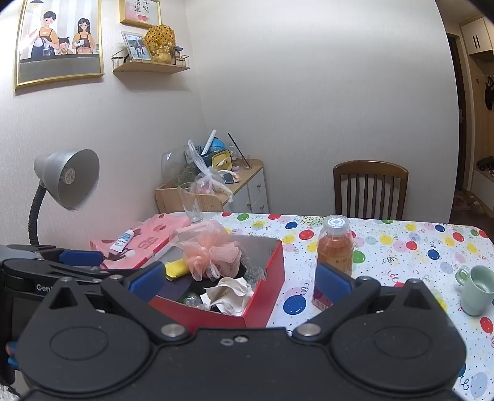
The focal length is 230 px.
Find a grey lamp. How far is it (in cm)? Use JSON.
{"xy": [69, 174], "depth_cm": 38.5}
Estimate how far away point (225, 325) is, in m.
0.311
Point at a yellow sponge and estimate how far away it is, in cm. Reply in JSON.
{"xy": [177, 269], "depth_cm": 43.3}
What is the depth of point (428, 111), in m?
0.866
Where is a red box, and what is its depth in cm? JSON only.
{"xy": [265, 251], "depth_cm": 48.3}
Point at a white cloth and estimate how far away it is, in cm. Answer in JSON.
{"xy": [232, 294], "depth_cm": 33.3}
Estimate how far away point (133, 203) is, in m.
0.898
